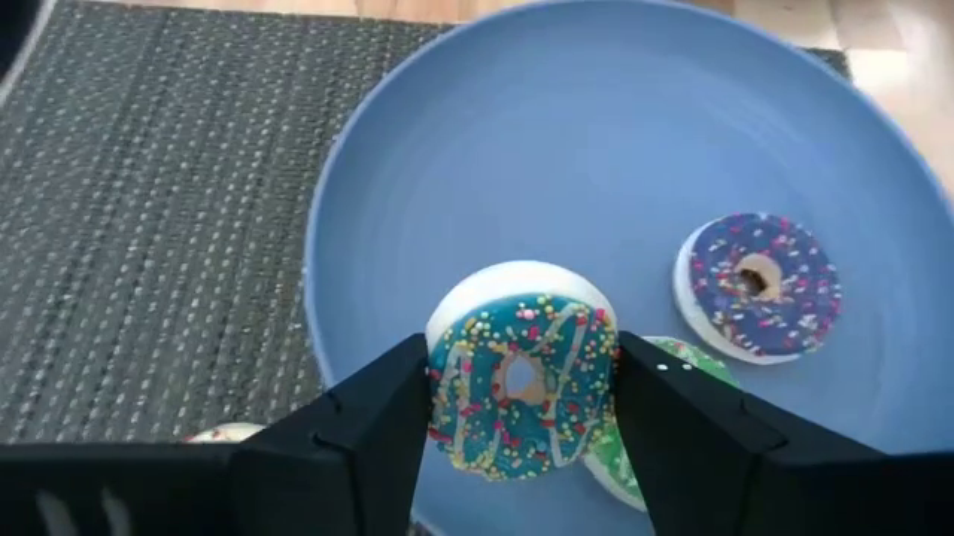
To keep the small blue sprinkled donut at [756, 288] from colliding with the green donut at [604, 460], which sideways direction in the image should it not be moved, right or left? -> Left.
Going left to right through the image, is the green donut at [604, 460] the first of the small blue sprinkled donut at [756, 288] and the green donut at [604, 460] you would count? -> Yes.
